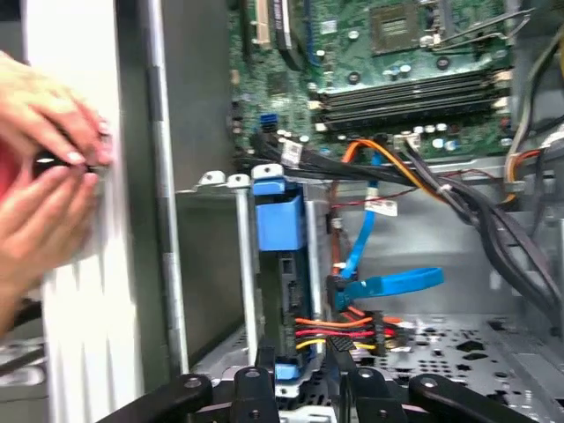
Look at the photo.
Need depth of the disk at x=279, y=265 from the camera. 201 mm
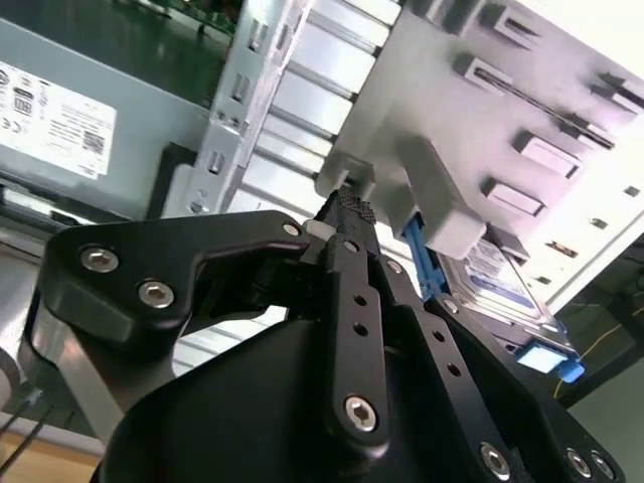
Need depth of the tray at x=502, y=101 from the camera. 328 mm
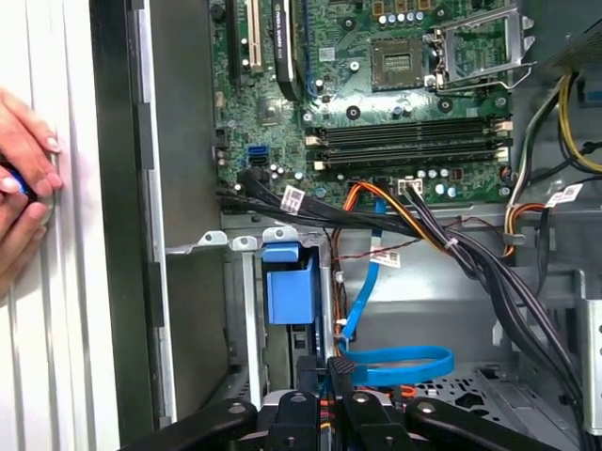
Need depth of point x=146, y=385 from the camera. 176 mm
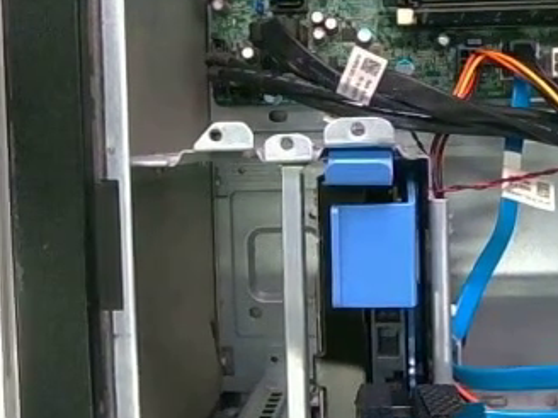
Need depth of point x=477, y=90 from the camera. 281 mm
